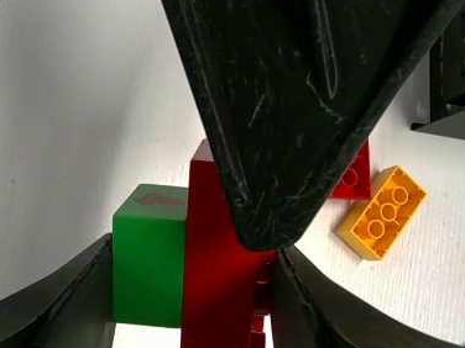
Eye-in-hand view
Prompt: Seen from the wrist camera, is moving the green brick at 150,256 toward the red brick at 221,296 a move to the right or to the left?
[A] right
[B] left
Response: A

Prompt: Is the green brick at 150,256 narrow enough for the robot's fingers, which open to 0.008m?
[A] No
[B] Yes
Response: A

